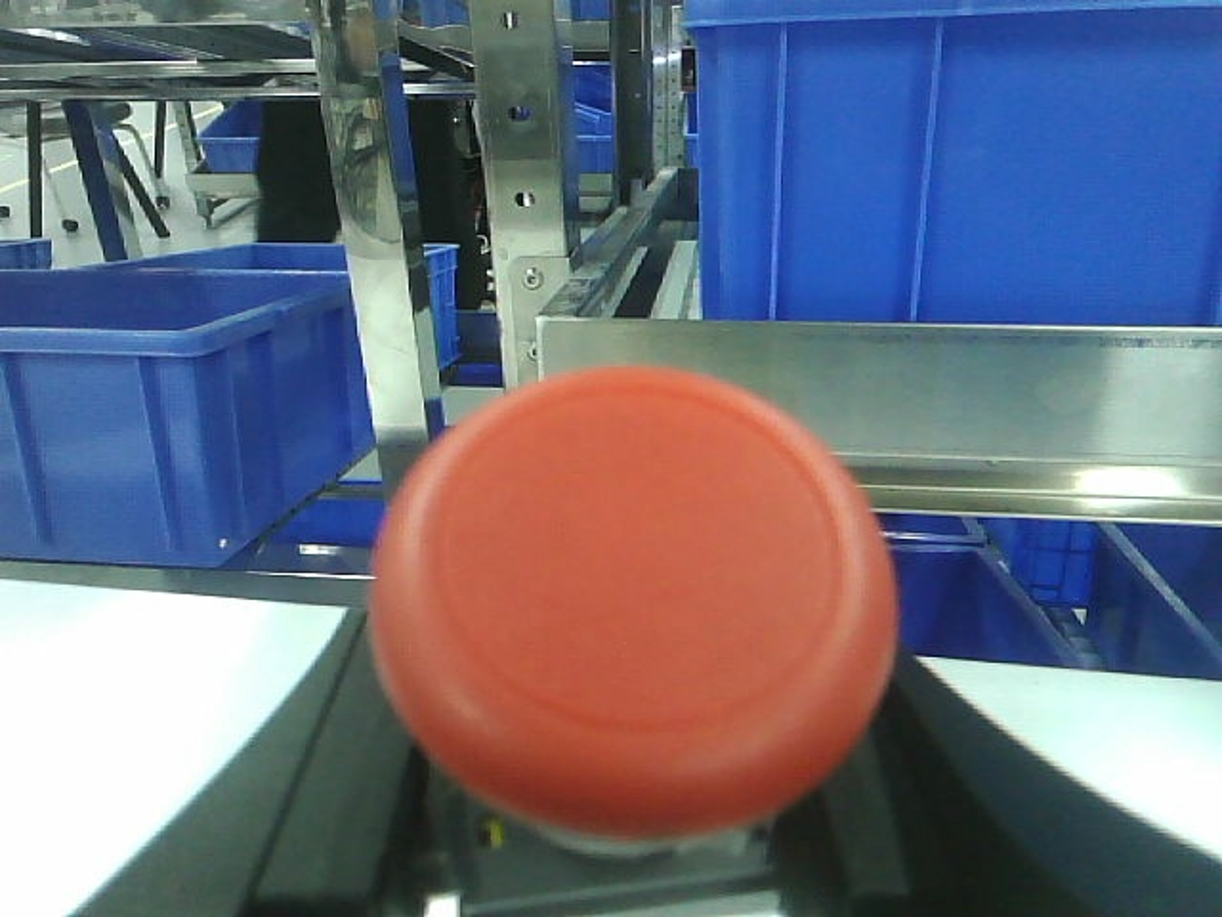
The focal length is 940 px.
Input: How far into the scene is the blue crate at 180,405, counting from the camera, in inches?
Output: about 24.7 in
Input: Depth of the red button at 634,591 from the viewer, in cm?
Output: about 7.6 cm
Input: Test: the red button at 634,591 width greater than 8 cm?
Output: no
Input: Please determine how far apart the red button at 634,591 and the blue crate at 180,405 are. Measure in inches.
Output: about 24.4 in
